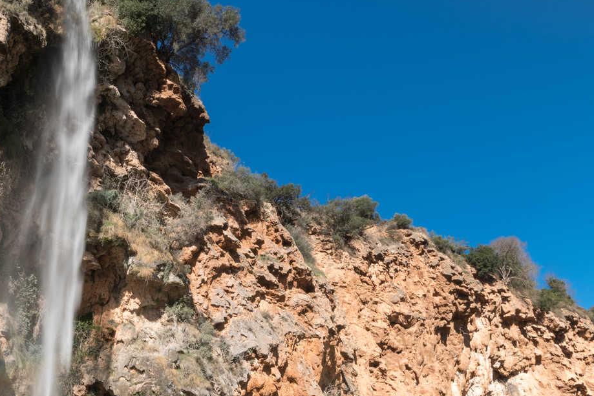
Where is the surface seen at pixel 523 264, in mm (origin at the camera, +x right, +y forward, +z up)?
(13902, 41345, -4439)

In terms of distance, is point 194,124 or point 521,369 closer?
point 194,124

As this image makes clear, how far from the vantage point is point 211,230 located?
25008 mm

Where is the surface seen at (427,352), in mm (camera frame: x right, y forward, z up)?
(6947, 34285, -8618)

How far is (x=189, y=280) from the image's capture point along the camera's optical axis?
22692mm

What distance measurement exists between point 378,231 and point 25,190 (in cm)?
2257

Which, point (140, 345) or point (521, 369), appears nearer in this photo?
point (140, 345)

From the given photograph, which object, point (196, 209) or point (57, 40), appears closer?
point (57, 40)

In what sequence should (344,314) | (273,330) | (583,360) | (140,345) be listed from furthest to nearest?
(583,360) > (344,314) > (273,330) > (140,345)

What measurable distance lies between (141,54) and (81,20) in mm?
3597

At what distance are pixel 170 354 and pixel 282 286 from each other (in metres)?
8.97

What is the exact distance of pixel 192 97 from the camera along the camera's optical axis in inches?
1080

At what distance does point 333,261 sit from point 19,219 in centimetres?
1917

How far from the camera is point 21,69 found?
18867mm

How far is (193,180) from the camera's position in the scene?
89.4ft

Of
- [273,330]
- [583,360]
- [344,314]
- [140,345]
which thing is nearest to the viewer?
[140,345]

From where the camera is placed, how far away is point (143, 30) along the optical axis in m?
24.2

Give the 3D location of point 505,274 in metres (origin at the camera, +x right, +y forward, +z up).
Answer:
(12.55, 40.29, -4.95)

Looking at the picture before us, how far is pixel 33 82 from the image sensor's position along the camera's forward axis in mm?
19506

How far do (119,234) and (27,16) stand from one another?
25.1 feet

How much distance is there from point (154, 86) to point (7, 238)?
10325 mm

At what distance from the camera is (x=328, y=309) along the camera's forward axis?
2973 cm

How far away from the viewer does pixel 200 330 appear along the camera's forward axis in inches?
843
